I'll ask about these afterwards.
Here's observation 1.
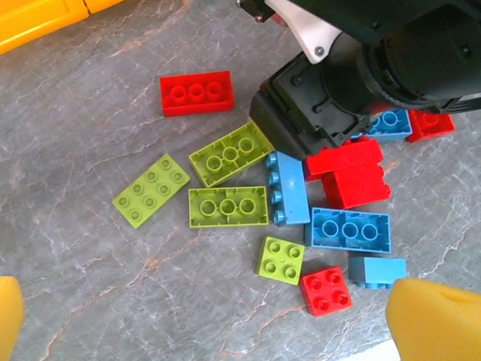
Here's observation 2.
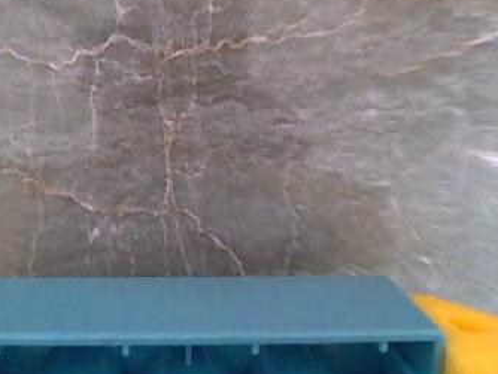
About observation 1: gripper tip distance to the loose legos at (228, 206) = 9 inches
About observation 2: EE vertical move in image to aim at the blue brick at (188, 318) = up
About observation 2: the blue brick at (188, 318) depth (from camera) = 3 inches
